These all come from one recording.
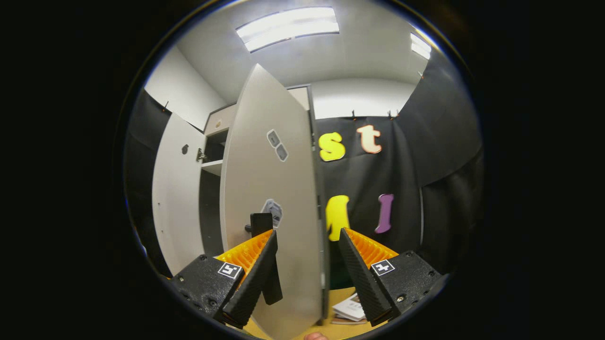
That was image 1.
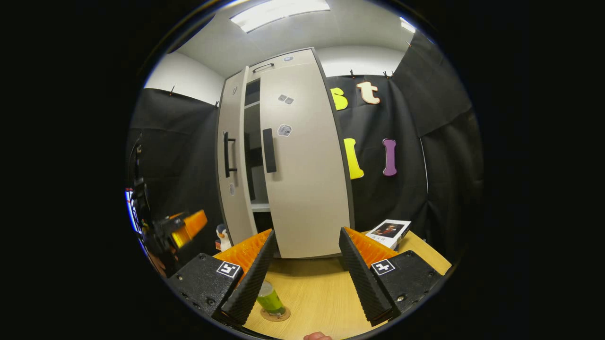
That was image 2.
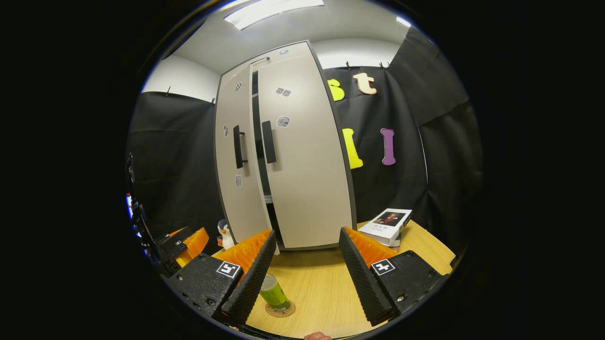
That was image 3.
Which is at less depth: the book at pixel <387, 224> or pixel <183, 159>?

the book at pixel <387, 224>

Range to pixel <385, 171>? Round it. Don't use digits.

thirty-three inches

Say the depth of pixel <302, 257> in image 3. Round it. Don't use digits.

twenty-one inches

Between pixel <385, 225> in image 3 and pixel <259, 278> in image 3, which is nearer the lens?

pixel <259, 278> in image 3

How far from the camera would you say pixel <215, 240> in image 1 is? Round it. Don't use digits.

nineteen inches

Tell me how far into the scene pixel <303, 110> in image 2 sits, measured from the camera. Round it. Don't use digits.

fourteen inches

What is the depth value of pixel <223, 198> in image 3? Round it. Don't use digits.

twenty inches

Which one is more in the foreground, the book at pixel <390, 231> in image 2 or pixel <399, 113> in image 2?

the book at pixel <390, 231> in image 2

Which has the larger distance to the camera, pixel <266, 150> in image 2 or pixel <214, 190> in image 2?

pixel <214, 190> in image 2

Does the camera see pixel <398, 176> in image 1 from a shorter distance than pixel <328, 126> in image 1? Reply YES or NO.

YES

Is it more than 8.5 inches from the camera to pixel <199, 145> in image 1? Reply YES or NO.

YES

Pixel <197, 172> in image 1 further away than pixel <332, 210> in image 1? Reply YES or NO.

NO

